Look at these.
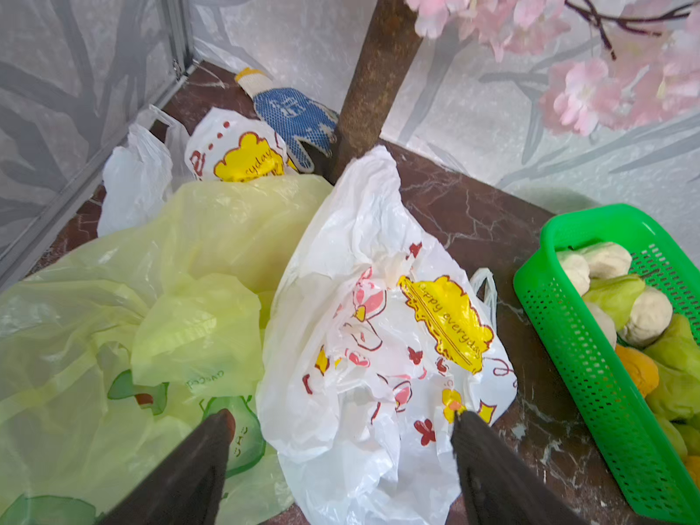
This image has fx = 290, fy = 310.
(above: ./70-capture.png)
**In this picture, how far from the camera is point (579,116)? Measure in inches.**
9.0 inches

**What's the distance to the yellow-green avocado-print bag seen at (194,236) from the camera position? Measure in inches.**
8.0 inches

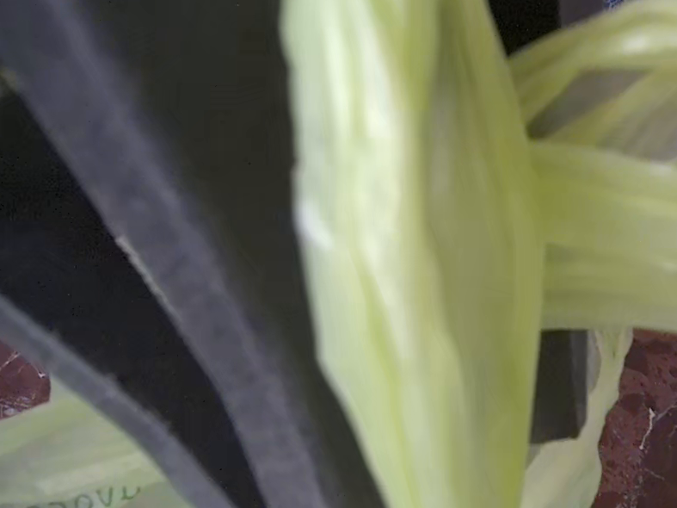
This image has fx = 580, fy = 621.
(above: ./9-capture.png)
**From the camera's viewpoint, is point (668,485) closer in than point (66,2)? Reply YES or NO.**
NO

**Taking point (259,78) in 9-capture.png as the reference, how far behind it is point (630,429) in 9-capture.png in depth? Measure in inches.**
11.4 inches

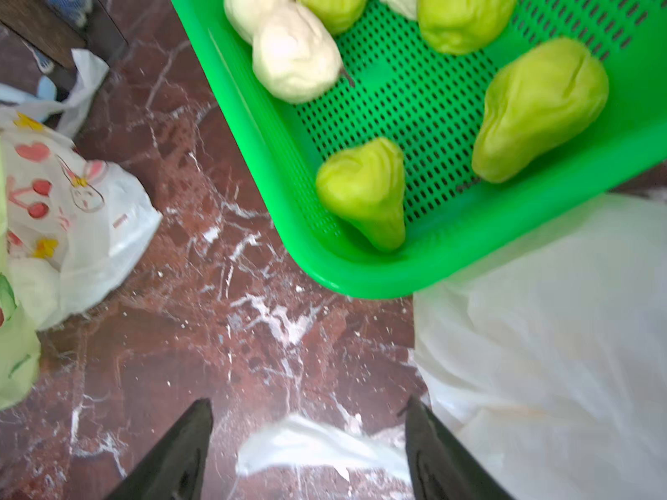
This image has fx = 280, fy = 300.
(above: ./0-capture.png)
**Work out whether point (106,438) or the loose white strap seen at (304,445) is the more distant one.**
point (106,438)

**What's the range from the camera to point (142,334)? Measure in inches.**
11.9 inches

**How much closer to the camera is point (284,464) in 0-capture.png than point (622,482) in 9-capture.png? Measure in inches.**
2.9 inches

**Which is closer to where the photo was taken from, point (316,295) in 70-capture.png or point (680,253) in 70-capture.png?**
point (316,295) in 70-capture.png

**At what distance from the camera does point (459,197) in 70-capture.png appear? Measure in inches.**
19.6 inches

